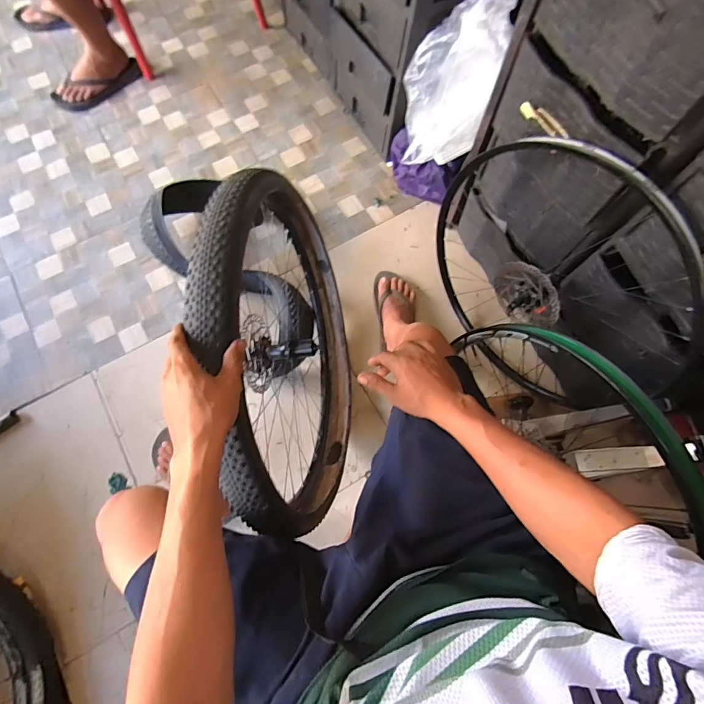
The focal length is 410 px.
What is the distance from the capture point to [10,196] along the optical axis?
128.0cm

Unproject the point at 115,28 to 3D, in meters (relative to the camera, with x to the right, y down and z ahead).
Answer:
(-0.804, -1.106, 1.387)

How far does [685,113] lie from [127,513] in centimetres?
89.5

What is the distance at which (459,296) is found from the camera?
3.890ft

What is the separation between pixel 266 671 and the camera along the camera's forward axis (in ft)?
1.484

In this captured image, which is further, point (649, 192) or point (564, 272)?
point (564, 272)

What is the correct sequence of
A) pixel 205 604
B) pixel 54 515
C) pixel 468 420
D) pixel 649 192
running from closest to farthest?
pixel 205 604
pixel 468 420
pixel 649 192
pixel 54 515

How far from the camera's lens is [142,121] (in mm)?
1376

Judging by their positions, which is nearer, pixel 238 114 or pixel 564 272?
pixel 564 272

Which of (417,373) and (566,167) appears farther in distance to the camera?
(566,167)

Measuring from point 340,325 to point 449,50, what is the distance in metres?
0.666

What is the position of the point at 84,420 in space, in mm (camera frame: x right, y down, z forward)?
(-677, 172, 1066)

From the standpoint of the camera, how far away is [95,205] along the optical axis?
1271 millimetres

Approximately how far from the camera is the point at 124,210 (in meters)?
1.270

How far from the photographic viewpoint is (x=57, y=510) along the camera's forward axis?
1.004m

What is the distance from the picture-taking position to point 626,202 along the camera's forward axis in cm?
67.9

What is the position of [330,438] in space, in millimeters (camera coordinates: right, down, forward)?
(-52, 212, 1032)

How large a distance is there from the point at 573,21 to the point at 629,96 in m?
0.142

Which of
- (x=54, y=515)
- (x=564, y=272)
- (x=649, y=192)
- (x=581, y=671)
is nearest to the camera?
(x=581, y=671)

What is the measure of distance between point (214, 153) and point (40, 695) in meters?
1.434

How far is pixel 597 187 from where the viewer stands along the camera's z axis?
68.1cm

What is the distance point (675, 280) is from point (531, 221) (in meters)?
0.322

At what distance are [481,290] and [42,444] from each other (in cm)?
121.2
